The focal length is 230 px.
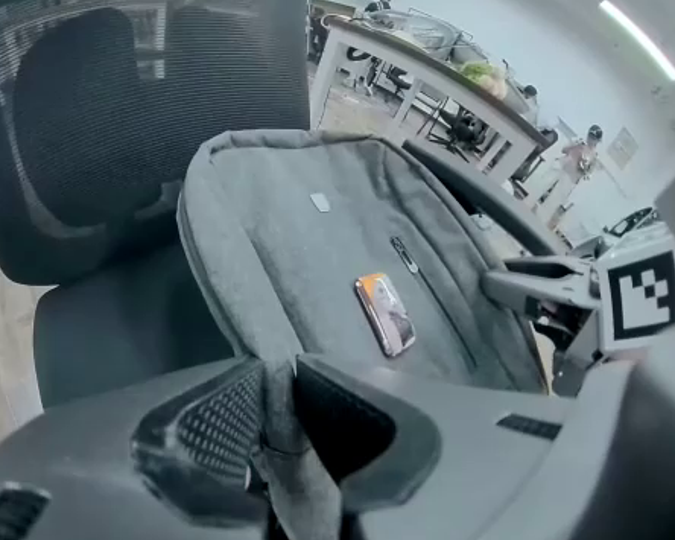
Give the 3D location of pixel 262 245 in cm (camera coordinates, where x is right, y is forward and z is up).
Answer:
(-5.4, 15.7, 1.7)

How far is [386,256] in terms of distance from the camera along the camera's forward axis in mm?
236

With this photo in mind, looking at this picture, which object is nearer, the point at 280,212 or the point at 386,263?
the point at 280,212

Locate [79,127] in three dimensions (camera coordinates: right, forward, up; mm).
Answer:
(-238, 103, 133)

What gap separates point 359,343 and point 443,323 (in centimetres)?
10.1

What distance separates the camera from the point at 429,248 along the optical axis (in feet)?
0.833

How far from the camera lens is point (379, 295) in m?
0.199

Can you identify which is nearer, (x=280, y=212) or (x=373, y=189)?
(x=280, y=212)

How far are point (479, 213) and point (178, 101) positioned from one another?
15.20 inches

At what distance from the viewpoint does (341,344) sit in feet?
0.535

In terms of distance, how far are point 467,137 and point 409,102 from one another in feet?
5.100

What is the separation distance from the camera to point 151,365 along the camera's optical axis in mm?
186

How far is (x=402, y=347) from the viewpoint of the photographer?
0.189 meters

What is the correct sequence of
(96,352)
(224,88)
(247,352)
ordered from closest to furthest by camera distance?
(247,352) → (96,352) → (224,88)

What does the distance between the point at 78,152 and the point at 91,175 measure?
0.093ft

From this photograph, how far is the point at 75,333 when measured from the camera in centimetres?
15.0

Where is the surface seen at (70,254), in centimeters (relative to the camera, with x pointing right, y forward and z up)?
(-30.0, 15.2, 0.6)

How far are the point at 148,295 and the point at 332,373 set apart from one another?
0.832 ft

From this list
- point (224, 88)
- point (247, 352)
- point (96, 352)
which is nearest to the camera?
point (247, 352)

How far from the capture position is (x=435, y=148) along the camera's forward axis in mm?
286

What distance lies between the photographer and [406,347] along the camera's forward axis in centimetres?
19.1

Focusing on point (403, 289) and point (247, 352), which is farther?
point (403, 289)

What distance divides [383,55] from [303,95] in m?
0.565
